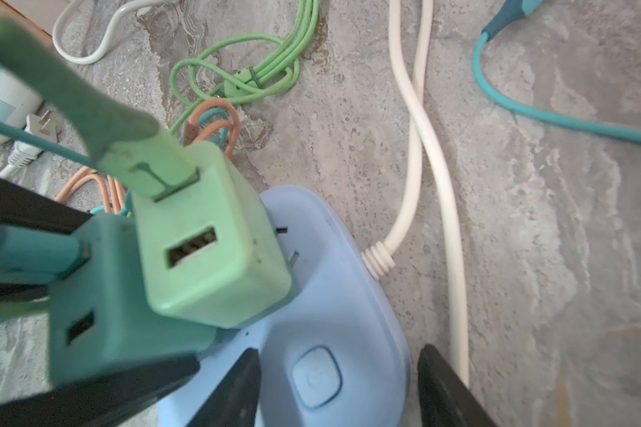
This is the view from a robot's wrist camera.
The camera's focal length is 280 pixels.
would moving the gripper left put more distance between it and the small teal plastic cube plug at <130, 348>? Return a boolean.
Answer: False
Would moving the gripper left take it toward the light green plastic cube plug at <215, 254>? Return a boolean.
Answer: True
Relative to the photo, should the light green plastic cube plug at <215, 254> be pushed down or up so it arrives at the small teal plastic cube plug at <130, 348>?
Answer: Down
